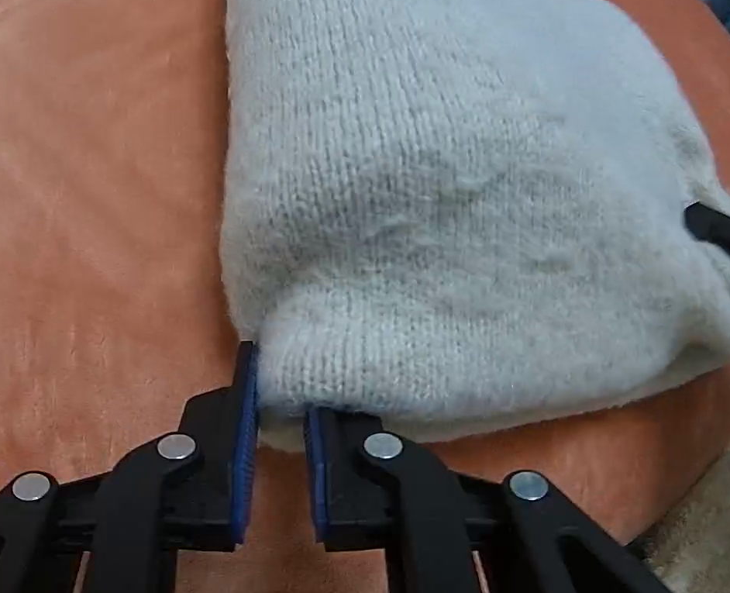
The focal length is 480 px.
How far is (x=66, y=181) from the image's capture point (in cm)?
13.1

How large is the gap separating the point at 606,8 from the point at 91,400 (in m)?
0.321

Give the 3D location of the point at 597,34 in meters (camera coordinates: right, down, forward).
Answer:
(0.129, -0.128, 0.199)

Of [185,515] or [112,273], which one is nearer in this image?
[185,515]

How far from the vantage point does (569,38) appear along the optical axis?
18.1 cm

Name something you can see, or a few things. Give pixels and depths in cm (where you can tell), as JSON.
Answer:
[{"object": "folded cream knit sweater", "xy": [442, 163], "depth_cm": 11.2}, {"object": "cream fleece rug", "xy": [721, 502]}]

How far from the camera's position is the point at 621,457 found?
18.9 centimetres

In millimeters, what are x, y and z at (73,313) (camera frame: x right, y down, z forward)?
(-87, 7, 124)

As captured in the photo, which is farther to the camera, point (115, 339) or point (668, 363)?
point (668, 363)

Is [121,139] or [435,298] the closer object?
[435,298]

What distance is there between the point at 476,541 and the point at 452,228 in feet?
0.239

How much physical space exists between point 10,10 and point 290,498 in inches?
9.20

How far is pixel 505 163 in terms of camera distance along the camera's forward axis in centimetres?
11.9

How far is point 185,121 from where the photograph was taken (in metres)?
0.156

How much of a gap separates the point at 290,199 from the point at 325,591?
0.384ft

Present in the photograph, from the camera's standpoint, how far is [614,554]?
0.061 m

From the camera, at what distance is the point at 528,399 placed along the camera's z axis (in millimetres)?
128

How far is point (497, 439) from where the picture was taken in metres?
0.168
